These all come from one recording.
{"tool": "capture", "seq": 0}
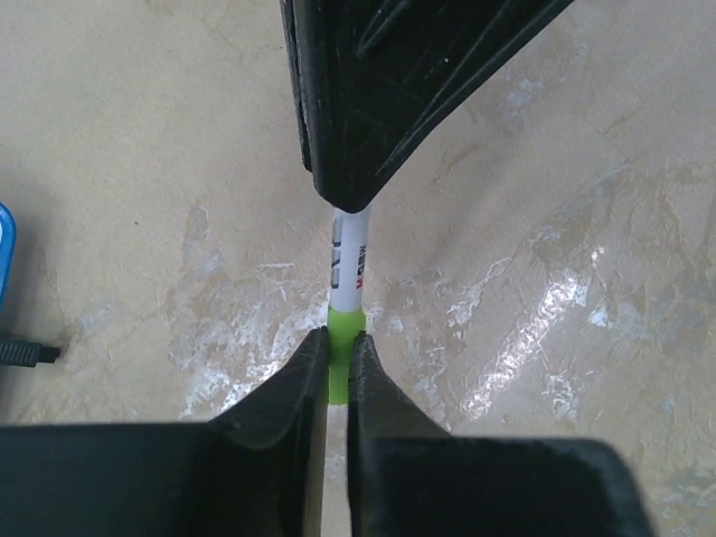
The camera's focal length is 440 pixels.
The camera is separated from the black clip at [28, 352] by 224 millimetres.
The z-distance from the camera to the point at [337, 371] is 146 millimetres.
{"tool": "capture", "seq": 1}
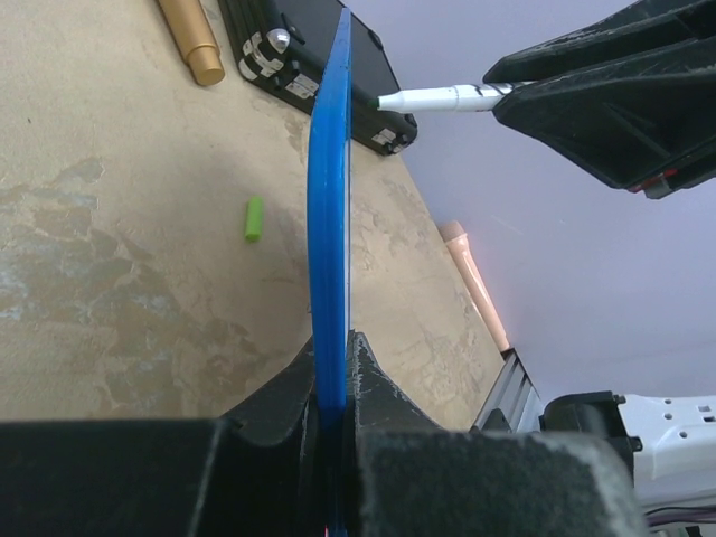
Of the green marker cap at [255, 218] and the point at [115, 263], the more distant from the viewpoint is the green marker cap at [255, 218].
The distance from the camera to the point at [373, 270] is 486 millimetres.
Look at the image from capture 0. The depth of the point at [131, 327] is 246 millimetres.
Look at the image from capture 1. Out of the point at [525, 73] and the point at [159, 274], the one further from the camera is the point at [159, 274].
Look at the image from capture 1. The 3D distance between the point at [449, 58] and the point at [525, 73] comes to 606 millimetres.
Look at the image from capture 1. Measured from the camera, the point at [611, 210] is 637 millimetres away.
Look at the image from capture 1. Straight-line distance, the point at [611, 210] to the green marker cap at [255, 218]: 537 millimetres.
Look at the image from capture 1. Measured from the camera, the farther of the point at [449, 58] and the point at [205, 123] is the point at [449, 58].
